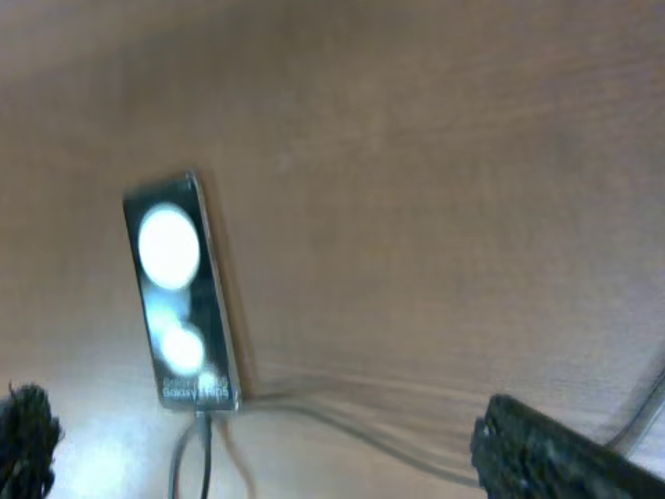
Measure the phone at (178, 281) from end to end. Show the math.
Physical span ~ 17.0 cm
Edges: (160, 183), (203, 409)
Span in pixels = sqrt((203 - 160)**2 + (409 - 183)**2) = 230 px
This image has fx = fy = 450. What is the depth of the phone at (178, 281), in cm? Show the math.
Distance = focal length * physical span / span in pixels = 450 * 17.0 / 230 = 33.3 cm
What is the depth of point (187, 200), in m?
0.322
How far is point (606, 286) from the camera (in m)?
0.219
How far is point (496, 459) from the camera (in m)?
0.089
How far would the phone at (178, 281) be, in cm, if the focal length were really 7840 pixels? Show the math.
Distance = focal length * physical span / span in pixels = 7840 * 17.0 / 230 = 579.5 cm
